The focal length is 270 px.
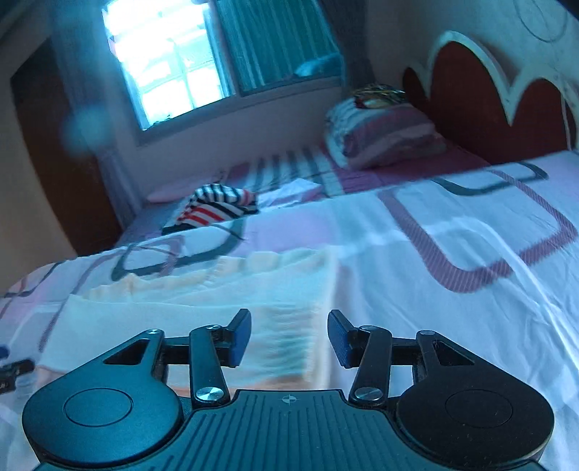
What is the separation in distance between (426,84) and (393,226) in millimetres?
1439

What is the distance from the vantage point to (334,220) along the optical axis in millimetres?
351

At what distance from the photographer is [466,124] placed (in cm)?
98.3

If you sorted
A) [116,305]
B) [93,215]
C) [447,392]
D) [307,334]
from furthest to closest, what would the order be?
[93,215], [116,305], [307,334], [447,392]

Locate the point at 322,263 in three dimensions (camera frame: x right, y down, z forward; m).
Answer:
(0.035, 0.013, 0.274)

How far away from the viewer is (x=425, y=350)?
7.3 cm

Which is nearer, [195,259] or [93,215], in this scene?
[195,259]

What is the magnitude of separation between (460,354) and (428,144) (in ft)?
4.126

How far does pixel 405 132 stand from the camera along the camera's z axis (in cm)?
104.3

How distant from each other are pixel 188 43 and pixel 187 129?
712mm

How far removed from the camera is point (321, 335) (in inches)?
7.96

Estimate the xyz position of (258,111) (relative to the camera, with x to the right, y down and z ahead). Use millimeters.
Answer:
(-201, -939, 1642)

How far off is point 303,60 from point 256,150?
78.9cm

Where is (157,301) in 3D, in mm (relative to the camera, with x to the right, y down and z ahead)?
(-158, 61, 295)

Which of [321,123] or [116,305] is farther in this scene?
[321,123]

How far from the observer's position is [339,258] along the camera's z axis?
28.4 cm

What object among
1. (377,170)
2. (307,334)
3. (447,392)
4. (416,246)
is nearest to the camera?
(447,392)

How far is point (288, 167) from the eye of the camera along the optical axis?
56.94 inches

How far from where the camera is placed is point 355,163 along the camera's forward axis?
117.6cm

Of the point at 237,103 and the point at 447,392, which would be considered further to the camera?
the point at 237,103

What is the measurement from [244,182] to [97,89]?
4.654 ft

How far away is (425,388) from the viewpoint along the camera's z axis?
5.4 centimetres

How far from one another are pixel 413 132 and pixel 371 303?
1106 mm
